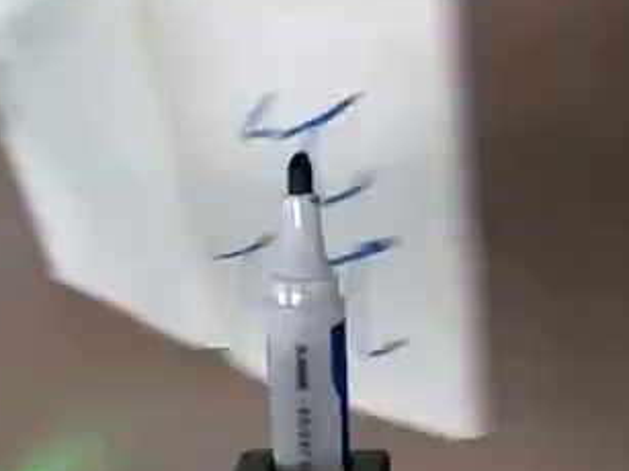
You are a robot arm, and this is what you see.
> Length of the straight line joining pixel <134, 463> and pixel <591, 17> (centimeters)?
Around 49.5 centimeters
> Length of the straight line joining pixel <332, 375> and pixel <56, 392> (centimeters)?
Around 52.7 centimeters
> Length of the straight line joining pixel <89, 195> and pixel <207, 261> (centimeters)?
Around 8.2 centimeters
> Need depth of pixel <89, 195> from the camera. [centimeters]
Around 41.9 centimeters
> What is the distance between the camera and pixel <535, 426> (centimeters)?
Around 31.5 centimeters
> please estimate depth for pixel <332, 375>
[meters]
Around 0.136 meters
